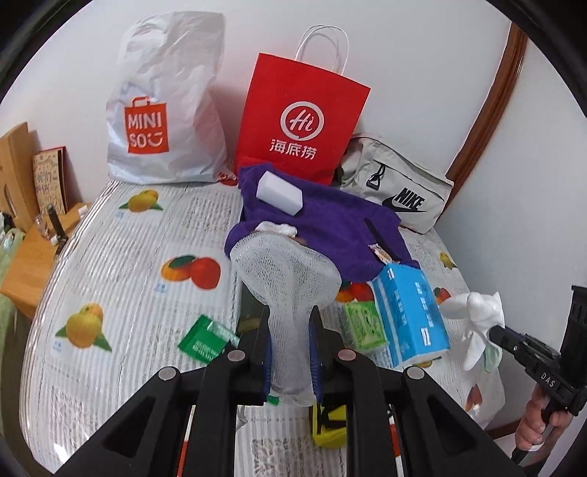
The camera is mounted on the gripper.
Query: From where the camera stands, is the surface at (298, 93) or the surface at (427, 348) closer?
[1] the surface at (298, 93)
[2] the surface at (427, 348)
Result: 2
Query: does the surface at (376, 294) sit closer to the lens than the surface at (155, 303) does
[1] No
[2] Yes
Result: 1
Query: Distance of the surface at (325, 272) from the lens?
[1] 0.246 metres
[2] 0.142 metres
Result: 2
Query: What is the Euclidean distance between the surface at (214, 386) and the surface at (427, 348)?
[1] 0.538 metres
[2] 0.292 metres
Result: 2
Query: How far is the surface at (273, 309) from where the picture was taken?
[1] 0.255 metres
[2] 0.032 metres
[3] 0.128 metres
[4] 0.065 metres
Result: 3
